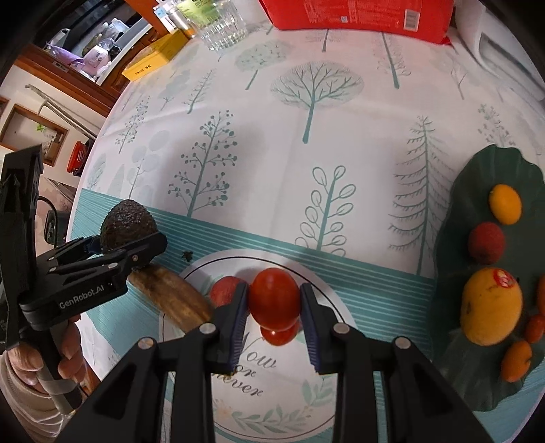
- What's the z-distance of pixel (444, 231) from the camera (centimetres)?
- In this image, the depth of pixel (444, 231) is roughly 10.1 centimetres.
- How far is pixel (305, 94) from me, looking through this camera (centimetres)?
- The depth of pixel (305, 94) is 17.6 centimetres.
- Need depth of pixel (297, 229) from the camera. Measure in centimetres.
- Pixel (297, 229) appears at a camera distance of 15.9 centimetres.
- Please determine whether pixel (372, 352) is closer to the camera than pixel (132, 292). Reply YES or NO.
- YES
